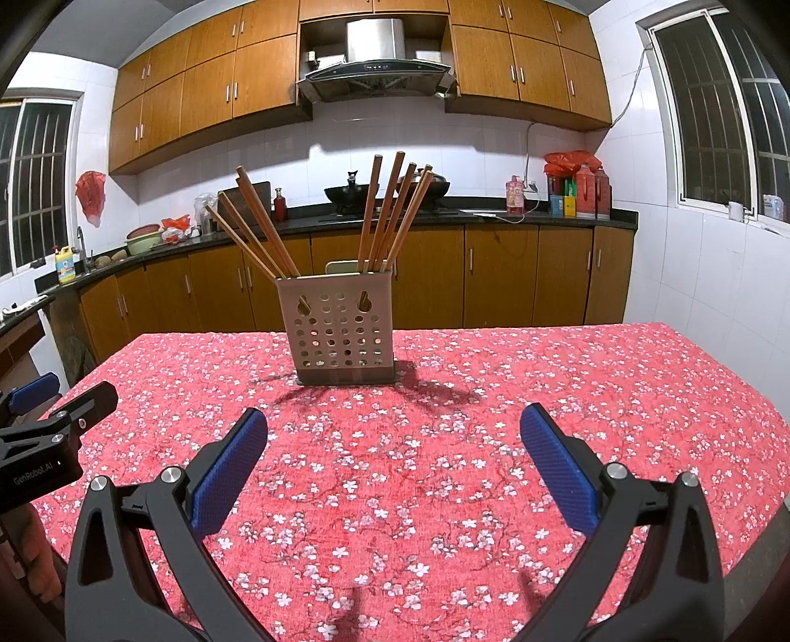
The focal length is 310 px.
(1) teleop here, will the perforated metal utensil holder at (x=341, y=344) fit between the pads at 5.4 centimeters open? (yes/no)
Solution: No.
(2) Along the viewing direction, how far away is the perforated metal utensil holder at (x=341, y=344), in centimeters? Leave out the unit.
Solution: 36.0
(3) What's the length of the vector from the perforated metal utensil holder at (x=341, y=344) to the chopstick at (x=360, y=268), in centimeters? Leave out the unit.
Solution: 9.7
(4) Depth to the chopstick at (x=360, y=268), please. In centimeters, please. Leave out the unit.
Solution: 32.0
